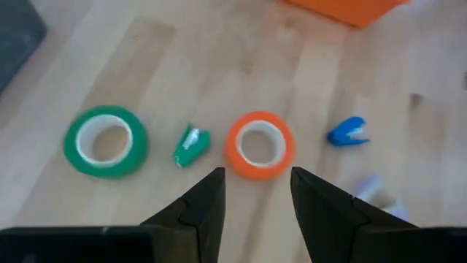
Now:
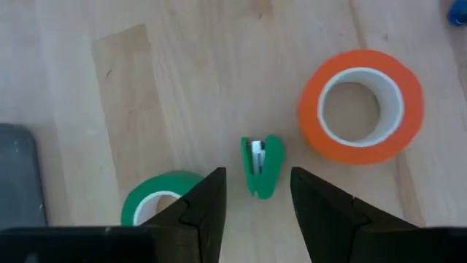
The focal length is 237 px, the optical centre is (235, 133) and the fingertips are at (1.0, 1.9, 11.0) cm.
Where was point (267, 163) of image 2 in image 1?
[195, 146]
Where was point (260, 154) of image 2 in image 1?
[194, 138]
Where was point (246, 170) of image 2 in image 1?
[179, 142]
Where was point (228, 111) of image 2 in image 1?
[191, 105]
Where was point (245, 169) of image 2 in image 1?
[178, 141]
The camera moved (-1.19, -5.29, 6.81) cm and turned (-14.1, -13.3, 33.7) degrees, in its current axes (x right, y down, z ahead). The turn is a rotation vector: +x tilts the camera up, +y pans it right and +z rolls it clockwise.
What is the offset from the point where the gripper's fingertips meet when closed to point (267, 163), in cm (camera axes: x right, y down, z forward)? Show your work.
Same point in image 1: (195, 146)
Lens distortion: small
Corrected for the turn = (195, 146) rotated by (14.1, 13.3, -33.7) degrees = (244, 95)
Shift in y = 95 - 163 = -68 px
Pixels from centre = 95 - 133 = -38 px
Depth = (focal length * move down - pixels from centre * move ahead) / shift = (237 * (-5.29) - (-38) * 6.81) / (-68) = (-1253.73 - (-258.78)) / (-68) = -994.95 / (-68) = 14.6 cm
Right of the camera = (x - centre x) * depth / focal length = (267 - 235) * 14.6 / 237 = 2.0 cm
Down from the camera = (y - centre y) * depth / focal length = (163 - 133) * 14.6 / 237 = 1.8 cm
From the fingertips = (right, down, depth) - fingertips = (2.0, 1.8, 14.6) - (1.0, 1.9, 11.0) = (1.0, -0.1, 3.6) cm
Between the fingers? no
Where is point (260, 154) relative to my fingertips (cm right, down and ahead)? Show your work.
Same point in image 1: (194, 138)
Lens distortion: small
Corrected for the turn = (194, 138) rotated by (14.1, 13.3, -33.7) degrees = (239, 89)
Shift in y = 89 - 154 = -65 px
Pixels from centre = 89 - 133 = -44 px
Depth = (focal length * move down - pixels from centre * move ahead) / shift = (237 * (-5.29) - (-44) * 6.81) / (-65) = (-1253.73 - (-299.64)) / (-65) = -954.09 / (-65) = 14.7 cm
Right of the camera = (x - centre x) * depth / focal length = (260 - 235) * 14.7 / 237 = 1.6 cm
Down from the camera = (y - centre y) * depth / focal length = (154 - 133) * 14.7 / 237 = 1.3 cm
From the fingertips = (right, down, depth) - fingertips = (1.6, 1.3, 14.7) - (1.0, 1.9, 11.0) = (0.6, -0.6, 3.7) cm
Between the fingers? no
